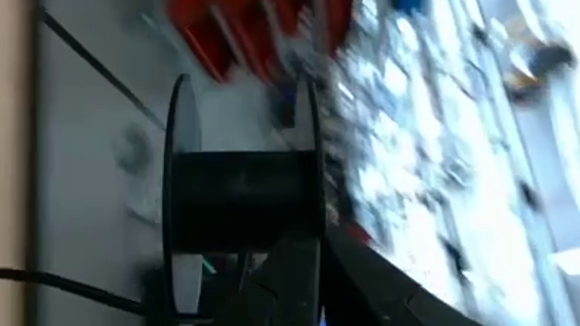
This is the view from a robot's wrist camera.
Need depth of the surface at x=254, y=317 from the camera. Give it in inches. 2.5 inches
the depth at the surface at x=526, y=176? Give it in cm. 379.2 centimetres
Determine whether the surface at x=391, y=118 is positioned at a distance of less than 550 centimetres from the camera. yes
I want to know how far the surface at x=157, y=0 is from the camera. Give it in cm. 315.5 centimetres
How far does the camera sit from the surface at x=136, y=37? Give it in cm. 315.5 centimetres
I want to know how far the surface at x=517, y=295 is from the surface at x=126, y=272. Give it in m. 2.899 metres
